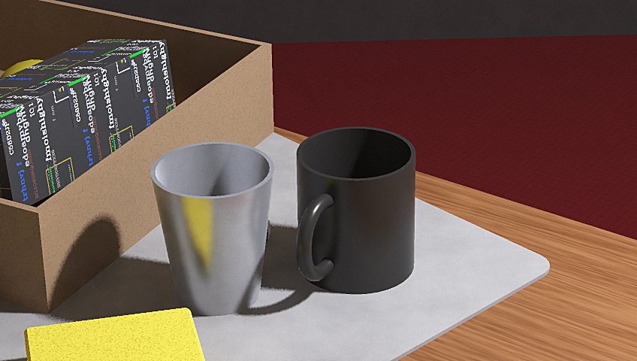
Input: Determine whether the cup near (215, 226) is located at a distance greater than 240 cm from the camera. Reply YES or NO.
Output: NO
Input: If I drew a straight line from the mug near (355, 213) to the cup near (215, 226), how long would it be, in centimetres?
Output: About 9.5 cm
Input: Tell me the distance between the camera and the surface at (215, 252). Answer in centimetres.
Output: About 107.9 cm
